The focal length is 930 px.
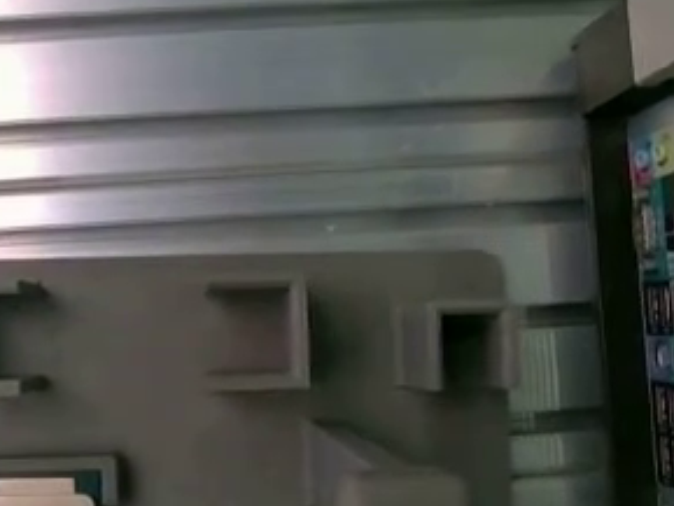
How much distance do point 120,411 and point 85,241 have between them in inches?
2.54

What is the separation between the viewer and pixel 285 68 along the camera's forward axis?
354mm

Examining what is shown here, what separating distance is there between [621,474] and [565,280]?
0.074 meters

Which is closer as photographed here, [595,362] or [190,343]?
[190,343]

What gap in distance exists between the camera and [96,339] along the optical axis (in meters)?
0.329

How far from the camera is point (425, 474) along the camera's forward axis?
206mm

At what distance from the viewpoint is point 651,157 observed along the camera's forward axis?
0.334m

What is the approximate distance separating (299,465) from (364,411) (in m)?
0.031

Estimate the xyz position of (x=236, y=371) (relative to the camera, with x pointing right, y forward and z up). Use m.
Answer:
(-0.036, 0.330, -0.043)

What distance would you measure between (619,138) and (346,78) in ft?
0.331

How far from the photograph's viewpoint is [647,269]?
0.340 meters

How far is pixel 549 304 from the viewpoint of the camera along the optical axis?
1.187 ft

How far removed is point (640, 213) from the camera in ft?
1.123

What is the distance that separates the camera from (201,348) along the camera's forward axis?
1.095 ft

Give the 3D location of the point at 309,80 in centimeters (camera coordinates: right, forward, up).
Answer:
(-1.1, 35.5, 6.5)

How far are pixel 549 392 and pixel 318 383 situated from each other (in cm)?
8.8

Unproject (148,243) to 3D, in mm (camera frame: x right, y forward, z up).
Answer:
(-71, 341, 3)

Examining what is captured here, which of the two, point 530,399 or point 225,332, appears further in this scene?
point 530,399

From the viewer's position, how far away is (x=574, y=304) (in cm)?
36.4

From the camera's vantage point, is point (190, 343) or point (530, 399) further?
point (530, 399)

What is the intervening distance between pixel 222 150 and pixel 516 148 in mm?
112
